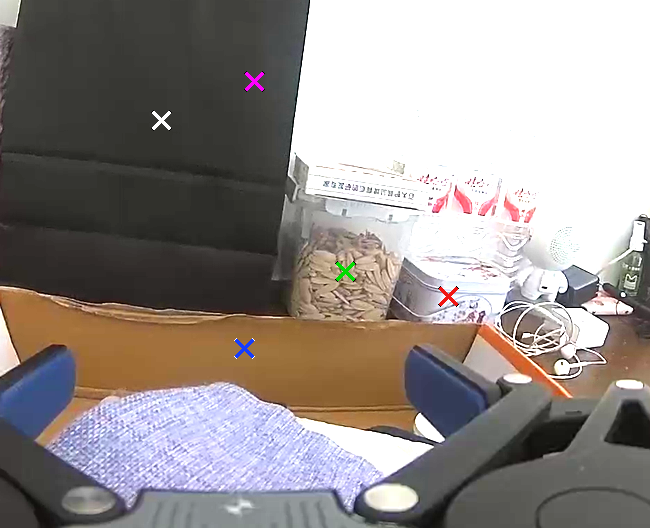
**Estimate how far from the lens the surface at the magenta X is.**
Approximately 40.2 centimetres.

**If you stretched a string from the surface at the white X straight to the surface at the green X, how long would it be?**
Approximately 21.0 centimetres.

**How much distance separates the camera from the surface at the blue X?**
Approximately 31.1 centimetres.

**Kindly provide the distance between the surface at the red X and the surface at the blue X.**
Approximately 24.2 centimetres.

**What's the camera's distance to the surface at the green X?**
Approximately 47.0 centimetres.

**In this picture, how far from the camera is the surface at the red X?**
Approximately 48.5 centimetres.

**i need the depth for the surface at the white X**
Approximately 39.9 centimetres.

